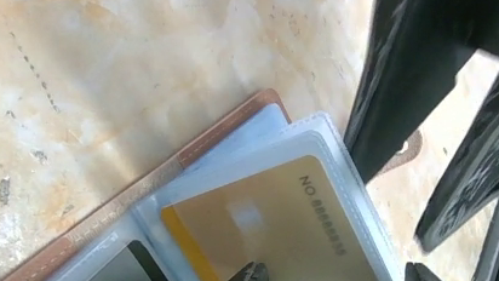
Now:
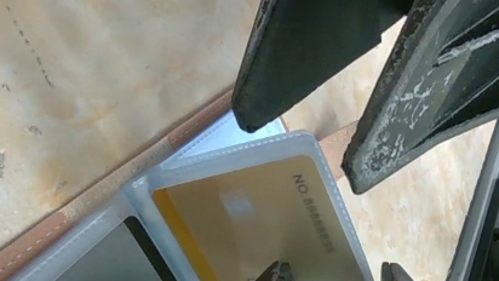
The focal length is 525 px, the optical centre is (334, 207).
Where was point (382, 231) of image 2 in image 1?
[401, 241]
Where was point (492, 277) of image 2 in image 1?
out of view
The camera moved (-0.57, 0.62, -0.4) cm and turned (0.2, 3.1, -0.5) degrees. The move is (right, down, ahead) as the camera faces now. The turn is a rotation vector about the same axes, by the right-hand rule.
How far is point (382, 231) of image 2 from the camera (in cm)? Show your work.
In image 1: (401, 241)
Lens distortion: small
Without the rotation = (401, 241) rotated by (-0.2, -3.1, 0.5) degrees = (372, 243)
Shift in y = 243 − 231 = 12 px
Pixels from centre = 243 − 207 = 36 px
Depth = (focal length × move down − pixels from centre × move ahead) / shift = (525 × 0.62 − 36 × (-0.4)) / 12 = (325.5 − (-14.4)) / 12 = 339.9 / 12 = 28.3 cm
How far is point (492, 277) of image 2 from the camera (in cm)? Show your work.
In image 1: out of view, so can't triangulate
Estimated depth ≈ 41.8 cm
